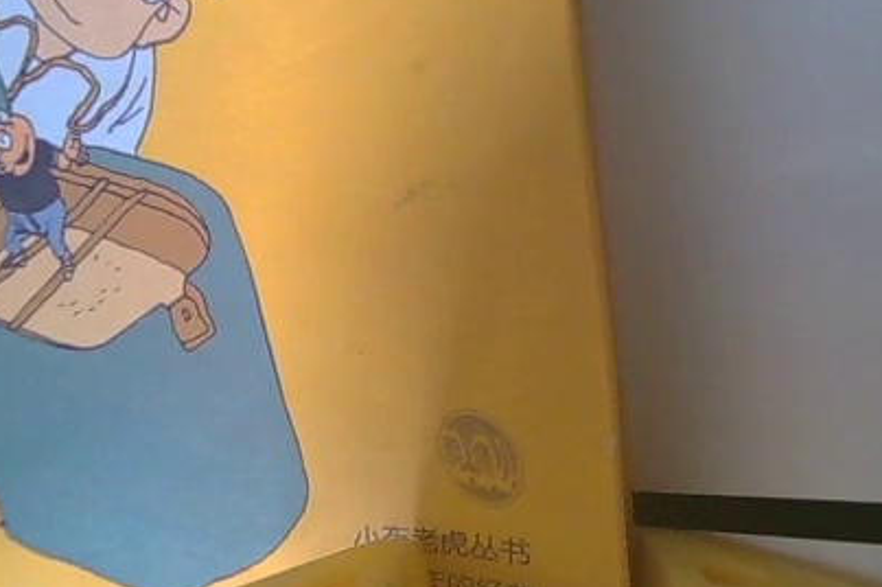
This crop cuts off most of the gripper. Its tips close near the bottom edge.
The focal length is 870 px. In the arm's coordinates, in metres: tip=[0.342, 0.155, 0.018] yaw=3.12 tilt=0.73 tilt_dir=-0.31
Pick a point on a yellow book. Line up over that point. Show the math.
Yellow book: at (250, 163)
Going straight down, the gripper lands at: (530, 578)
Error right in the picture ≈ -0.027 m
Error up in the picture ≈ 0.044 m
Picture right, in the arm's axes = (cos(yaw), sin(yaw)) = (cos(3.12), sin(3.12)) = (-1.000, 0.022)
Picture up, in the arm's axes = (-sin(yaw), cos(yaw)) = (-0.022, -1.000)
Move = error right · picture right + error up · picture up = -0.027 · (-1.000, 0.022) + 0.044 · (-0.022, -1.000) = (0.026, -0.045) m
Target = tip + move = (0.342, 0.155) + (0.026, -0.045) = (0.368, 0.110) m
Length of the move = √(0.026² + (-0.045)²) = 0.052 m
Lined up to begin with (within 0.02 m)? 0.052 ≥ 0.02, so no
